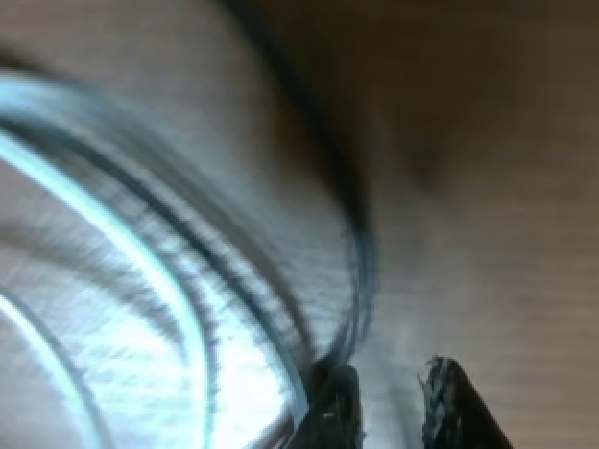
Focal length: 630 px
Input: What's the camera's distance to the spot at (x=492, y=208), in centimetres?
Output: From the lens, the spot at (x=492, y=208) is about 12.6 cm away.
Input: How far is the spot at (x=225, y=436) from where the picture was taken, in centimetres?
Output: The spot at (x=225, y=436) lies at roughly 14.4 cm from the camera.
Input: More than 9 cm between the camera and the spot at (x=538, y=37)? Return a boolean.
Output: true
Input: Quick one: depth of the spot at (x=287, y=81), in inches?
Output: The distance between the lens and the spot at (x=287, y=81) is 4.7 in.
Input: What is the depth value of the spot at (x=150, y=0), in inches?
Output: In this image, the depth of the spot at (x=150, y=0) is roughly 4.6 in.
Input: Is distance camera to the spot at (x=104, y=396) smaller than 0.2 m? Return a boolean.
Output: true
